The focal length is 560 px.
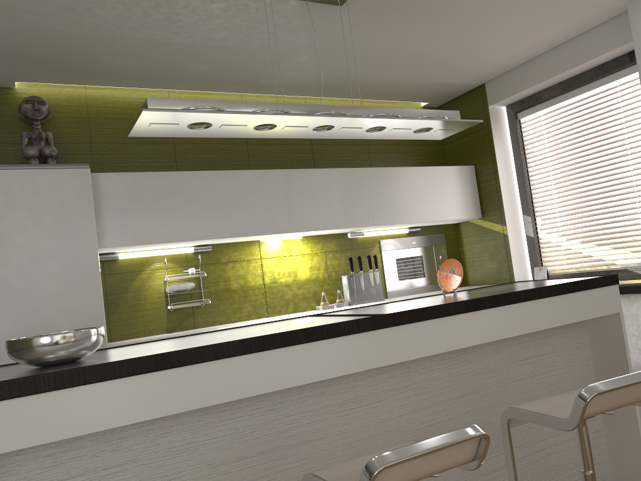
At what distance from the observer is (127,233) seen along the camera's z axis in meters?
3.19

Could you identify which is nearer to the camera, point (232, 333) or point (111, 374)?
point (111, 374)

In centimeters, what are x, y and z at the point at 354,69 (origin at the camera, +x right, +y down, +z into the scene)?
(23, -115, 372)

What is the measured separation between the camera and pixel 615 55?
355 cm

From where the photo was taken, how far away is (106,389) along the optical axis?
1.68 m

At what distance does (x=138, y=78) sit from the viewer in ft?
11.2

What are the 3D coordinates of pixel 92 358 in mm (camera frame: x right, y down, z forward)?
(-799, 413, 1943)

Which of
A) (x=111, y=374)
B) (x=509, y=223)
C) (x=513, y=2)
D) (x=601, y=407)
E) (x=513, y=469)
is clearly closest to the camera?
(x=111, y=374)

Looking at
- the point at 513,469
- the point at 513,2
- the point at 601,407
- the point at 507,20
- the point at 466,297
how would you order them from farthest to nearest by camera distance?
the point at 507,20 > the point at 513,2 > the point at 466,297 > the point at 513,469 > the point at 601,407

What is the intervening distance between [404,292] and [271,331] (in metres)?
2.49

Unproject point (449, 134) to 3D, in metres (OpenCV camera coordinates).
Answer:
(0.70, -0.57, 2.99)

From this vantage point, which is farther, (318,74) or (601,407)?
(318,74)

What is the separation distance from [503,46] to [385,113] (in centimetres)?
149

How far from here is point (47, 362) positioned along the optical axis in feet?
5.95

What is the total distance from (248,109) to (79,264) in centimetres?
133

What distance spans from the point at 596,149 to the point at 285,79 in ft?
33.8

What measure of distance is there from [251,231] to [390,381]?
5.01ft

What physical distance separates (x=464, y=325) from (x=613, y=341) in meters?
1.08

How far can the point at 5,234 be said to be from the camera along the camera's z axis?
2784 mm

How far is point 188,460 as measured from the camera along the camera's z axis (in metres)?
1.96

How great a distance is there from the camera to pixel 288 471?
2.13 m

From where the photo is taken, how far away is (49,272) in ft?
9.37

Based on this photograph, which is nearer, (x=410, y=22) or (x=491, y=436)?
(x=491, y=436)
